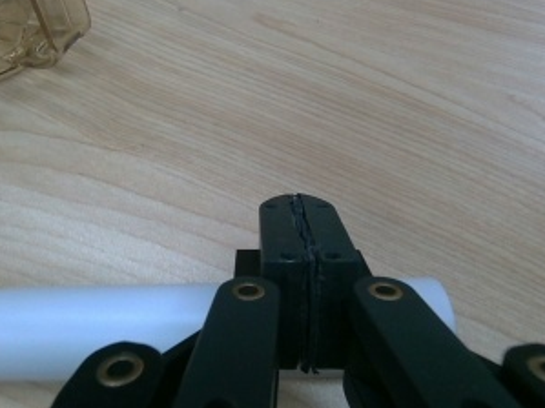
Input: Guess how far the surface at column 412, row 19 is from the lens. [inches]
Output: The depth is 7.4 inches.
Input: how far is the surface at column 352, row 115 from the surface at column 93, row 215 in real life
[inches]
Output: roughly 4.1 inches
Input: At what distance from the camera does the surface at column 298, row 97 appear? [inches]
Output: The depth is 6.4 inches.
Input: I want to know how far the surface at column 102, row 337 is from the camera. [inches]
Output: It's roughly 3.4 inches from the lens.
Input: In this photo, does the surface at column 257, row 192 lie less than 2.4 inches from the point the shot was taken from? Yes or no?
Output: no
Input: Who's farther from the camera here, the surface at column 352, row 115 or the surface at column 447, row 330?
Output: I'd go with the surface at column 352, row 115.
Input: Range to the surface at column 93, row 215? [inches]
Output: Roughly 5.4 inches.
Input: Please determine how far apart the surface at column 298, row 97 and the surface at column 412, row 19 are. [inches]
Output: It's about 2.9 inches.
